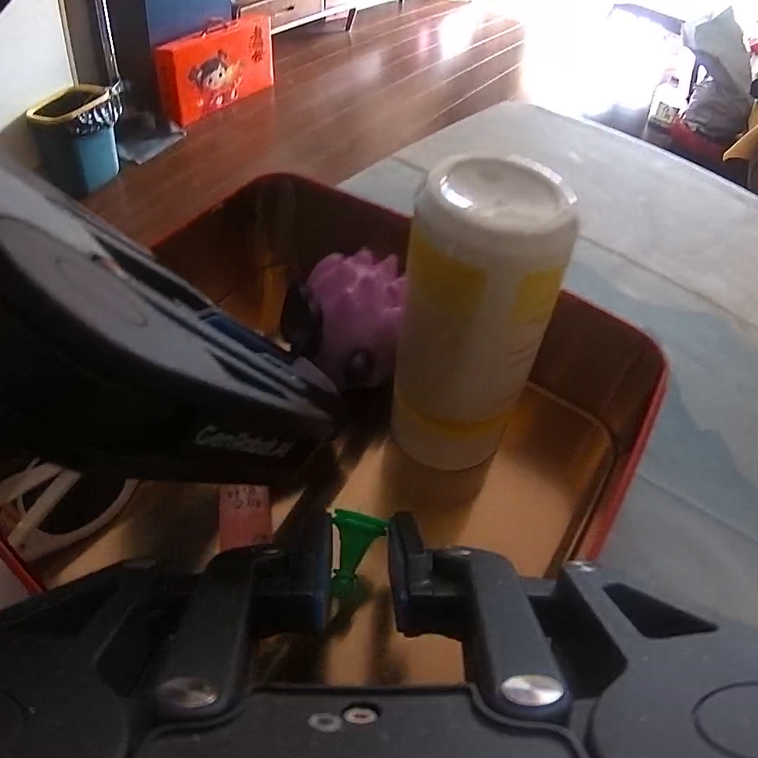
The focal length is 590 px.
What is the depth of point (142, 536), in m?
0.195
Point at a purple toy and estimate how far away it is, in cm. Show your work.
Location: (359, 293)
Edges: (353, 255), (362, 386)
Size in the image = √((362 − 353)² + (386 − 255)²) = 131 px
Actual size ≈ 5.0 cm
Distance = focal length × actual size / size in the image = 590 × 5.0 / 131 = 22.5 cm
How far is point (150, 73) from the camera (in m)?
1.700
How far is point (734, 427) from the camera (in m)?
0.244
